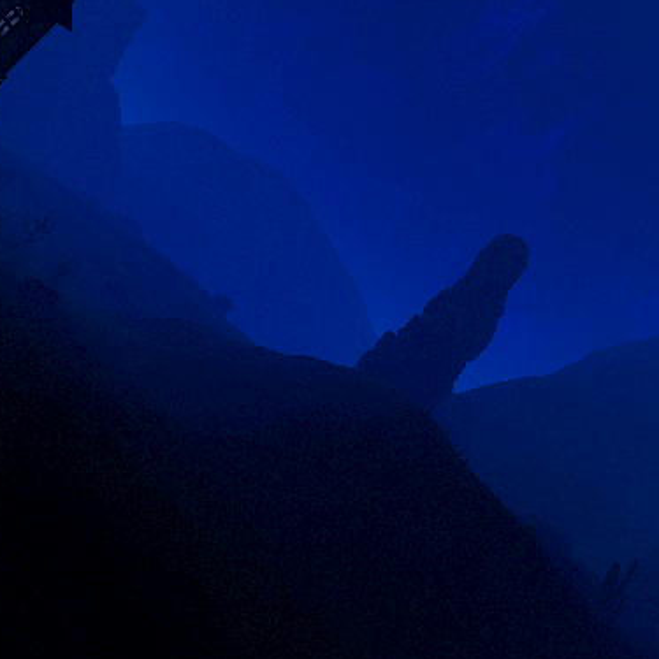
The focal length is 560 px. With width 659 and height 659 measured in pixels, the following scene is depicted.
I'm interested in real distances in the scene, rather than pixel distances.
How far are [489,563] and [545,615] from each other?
4072 millimetres

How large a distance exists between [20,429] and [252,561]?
12813mm

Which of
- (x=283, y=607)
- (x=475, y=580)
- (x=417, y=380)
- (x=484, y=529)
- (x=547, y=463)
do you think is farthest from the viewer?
(x=547, y=463)

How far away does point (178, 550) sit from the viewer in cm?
2171

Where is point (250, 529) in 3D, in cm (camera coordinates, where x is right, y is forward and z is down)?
(-438, 3137, 1055)

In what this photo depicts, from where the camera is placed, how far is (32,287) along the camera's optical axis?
4781 centimetres

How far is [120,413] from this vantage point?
34.5 m

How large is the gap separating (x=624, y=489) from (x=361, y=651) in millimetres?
71468

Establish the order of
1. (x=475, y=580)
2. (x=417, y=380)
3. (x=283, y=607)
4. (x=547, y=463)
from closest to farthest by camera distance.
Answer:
1. (x=283, y=607)
2. (x=475, y=580)
3. (x=417, y=380)
4. (x=547, y=463)

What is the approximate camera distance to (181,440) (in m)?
40.3

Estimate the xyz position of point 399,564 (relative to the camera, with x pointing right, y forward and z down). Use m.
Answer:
(3.55, 32.03, 12.28)

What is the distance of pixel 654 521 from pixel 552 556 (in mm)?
38706

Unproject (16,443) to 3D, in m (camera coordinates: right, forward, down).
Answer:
(-10.73, 18.97, 3.86)

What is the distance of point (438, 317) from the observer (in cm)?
7472

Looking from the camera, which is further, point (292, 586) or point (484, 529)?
point (484, 529)

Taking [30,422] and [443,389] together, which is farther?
[443,389]

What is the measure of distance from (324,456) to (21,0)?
31.0 m

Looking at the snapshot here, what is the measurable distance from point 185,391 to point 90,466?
31022 mm

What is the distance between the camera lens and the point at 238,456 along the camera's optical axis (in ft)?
126

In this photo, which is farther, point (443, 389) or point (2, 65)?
point (443, 389)

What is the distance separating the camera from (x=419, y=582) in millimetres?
31489

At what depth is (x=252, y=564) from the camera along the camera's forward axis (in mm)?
27076

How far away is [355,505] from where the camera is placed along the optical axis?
116 feet
